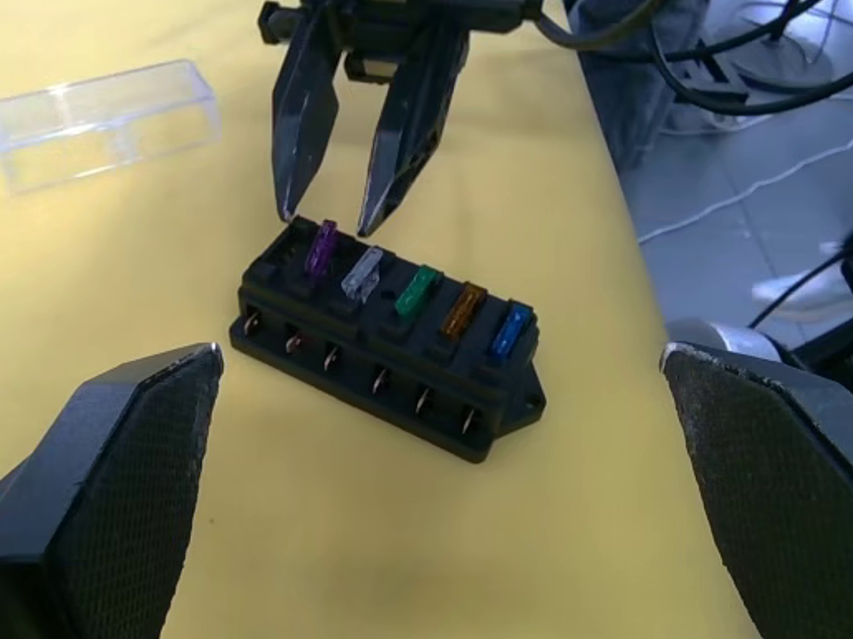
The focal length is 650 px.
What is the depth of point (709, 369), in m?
0.09
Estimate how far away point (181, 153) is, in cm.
27.8
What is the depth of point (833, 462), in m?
0.07
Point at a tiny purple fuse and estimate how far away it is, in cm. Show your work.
Pixel: (320, 255)
Endpoints: (311, 279), (332, 222)
Size in the image = √((332 − 311)² + (279 − 222)²) = 61 px
Actual size ≈ 2.0 cm
Depth = focal length × actual size / size in the image = 650 × 2.0 / 61 = 21.3 cm
